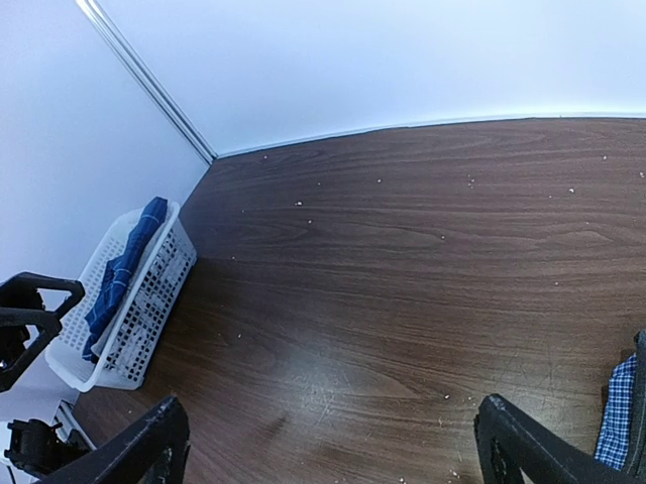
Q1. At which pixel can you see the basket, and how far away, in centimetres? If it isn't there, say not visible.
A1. [152, 308], 48.8cm

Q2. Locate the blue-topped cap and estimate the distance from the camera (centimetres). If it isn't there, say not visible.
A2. not visible

